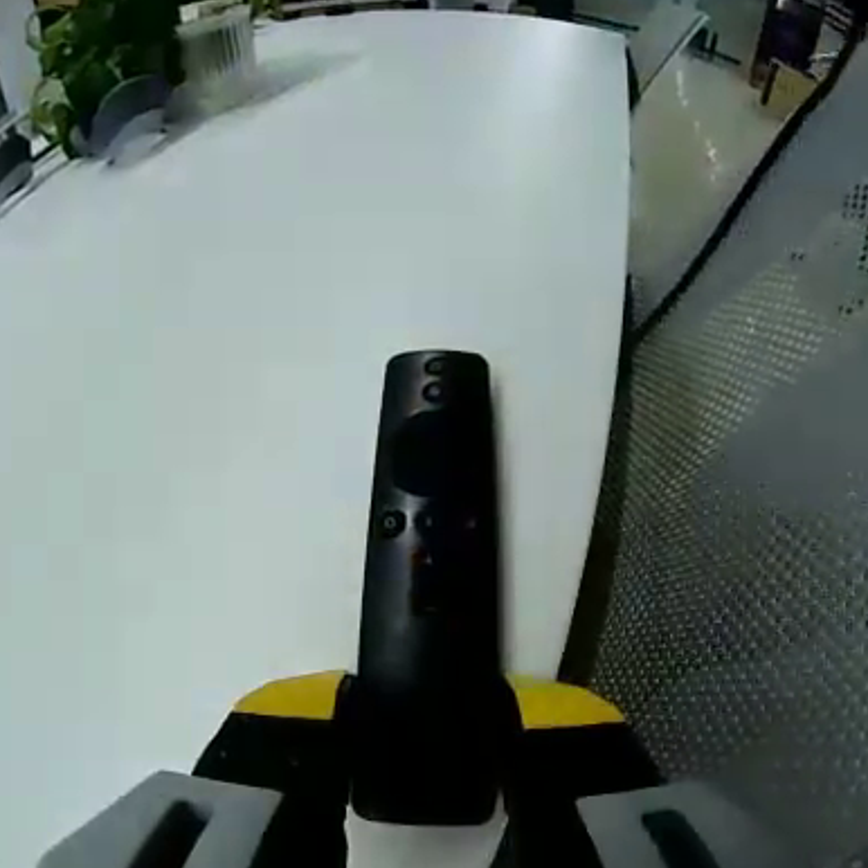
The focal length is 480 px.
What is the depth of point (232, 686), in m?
0.122
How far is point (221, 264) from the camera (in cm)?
23.1
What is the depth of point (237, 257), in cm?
23.3
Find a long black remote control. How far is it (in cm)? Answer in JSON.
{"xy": [430, 691], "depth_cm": 10.4}
